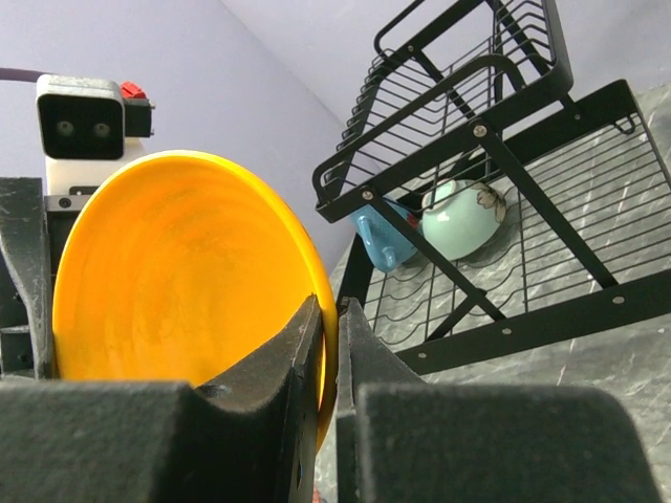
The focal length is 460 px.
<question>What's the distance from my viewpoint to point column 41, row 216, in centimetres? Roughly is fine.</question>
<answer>23 centimetres</answer>
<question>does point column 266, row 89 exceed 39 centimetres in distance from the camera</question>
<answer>Yes</answer>
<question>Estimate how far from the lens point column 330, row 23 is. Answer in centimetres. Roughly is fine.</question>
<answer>75 centimetres</answer>
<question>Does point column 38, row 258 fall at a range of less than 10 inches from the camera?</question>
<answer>Yes</answer>
